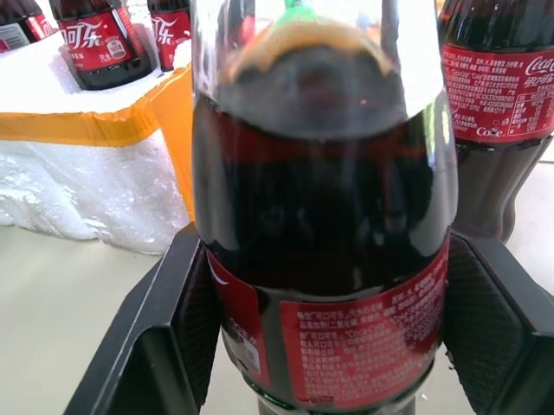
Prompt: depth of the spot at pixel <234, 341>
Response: 2.7 in.

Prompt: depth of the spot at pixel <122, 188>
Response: 7.2 in.

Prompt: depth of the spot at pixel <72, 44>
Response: 9.7 in.

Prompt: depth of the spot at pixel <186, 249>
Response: 2.7 in.

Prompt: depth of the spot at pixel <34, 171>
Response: 7.8 in.

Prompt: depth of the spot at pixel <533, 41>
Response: 4.4 in.

